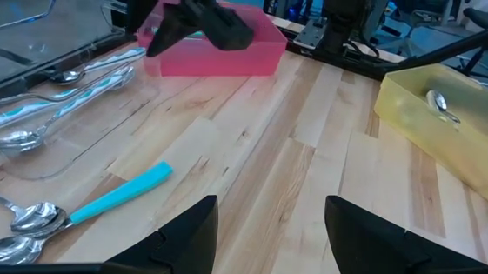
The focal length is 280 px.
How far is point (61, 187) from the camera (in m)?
0.29
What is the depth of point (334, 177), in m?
0.37
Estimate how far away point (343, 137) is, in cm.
43.5
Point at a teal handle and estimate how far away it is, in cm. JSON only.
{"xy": [153, 177], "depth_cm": 30.9}
